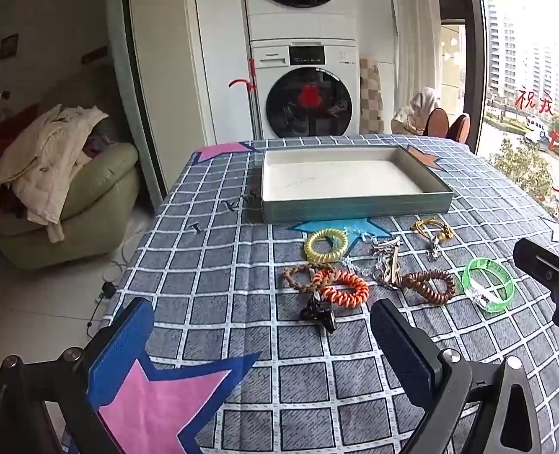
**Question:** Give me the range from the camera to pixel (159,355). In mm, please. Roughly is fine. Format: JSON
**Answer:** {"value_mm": 197}

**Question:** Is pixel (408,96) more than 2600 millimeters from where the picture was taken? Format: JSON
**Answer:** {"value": false}

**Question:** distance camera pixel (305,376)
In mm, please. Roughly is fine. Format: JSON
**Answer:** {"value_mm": 179}

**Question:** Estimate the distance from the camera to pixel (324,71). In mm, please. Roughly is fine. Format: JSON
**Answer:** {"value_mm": 1222}

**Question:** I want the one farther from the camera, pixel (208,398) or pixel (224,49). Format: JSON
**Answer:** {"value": "pixel (224,49)"}

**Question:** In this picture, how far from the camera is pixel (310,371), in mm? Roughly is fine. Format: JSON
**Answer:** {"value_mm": 182}

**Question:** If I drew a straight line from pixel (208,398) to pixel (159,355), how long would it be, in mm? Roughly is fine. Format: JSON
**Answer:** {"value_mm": 65}

